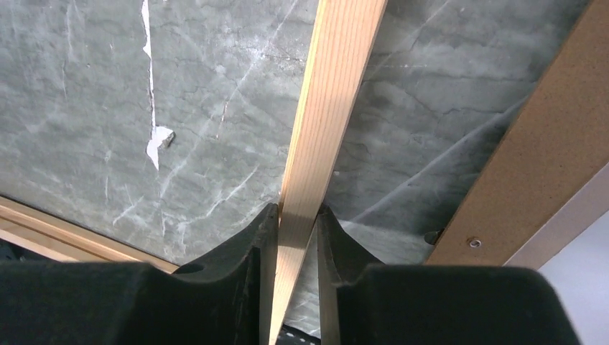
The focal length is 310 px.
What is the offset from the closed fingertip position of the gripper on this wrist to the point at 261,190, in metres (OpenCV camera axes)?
(-0.019, -0.009, 0.008)

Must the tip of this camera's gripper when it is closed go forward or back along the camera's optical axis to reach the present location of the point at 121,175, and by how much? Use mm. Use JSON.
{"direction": "forward", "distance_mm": 35}

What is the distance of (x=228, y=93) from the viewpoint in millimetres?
131

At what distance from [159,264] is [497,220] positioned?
21.6 cm

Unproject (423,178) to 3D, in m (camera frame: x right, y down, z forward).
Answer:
(0.046, 0.003, 0.127)

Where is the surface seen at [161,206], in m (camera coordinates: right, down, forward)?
(-0.091, 0.022, 0.190)

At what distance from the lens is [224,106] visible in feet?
0.44

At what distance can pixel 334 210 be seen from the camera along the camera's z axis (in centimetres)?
15.1

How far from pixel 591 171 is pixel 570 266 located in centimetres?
4.3

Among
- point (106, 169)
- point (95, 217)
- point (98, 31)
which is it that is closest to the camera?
point (98, 31)

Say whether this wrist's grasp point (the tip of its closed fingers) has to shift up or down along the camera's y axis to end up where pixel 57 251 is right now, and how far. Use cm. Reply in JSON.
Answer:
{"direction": "down", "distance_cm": 3.9}

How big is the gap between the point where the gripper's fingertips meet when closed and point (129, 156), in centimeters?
10.1

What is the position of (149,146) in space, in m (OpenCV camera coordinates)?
(-0.084, -0.013, 0.162)

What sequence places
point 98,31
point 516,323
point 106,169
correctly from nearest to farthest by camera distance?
point 516,323 → point 98,31 → point 106,169

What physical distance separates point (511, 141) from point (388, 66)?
0.157ft

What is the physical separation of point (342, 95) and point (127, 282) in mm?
81

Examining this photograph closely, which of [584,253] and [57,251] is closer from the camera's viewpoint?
[584,253]

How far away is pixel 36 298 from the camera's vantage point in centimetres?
3.2

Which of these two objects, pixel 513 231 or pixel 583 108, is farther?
pixel 513 231

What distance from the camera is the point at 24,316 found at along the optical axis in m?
0.03

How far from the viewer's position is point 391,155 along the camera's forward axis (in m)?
0.13

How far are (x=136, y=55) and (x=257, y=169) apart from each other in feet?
0.23

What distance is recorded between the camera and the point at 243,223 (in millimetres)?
176

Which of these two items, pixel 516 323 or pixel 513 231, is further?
pixel 513 231

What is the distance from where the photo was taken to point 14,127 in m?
0.19

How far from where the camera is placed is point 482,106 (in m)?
0.10
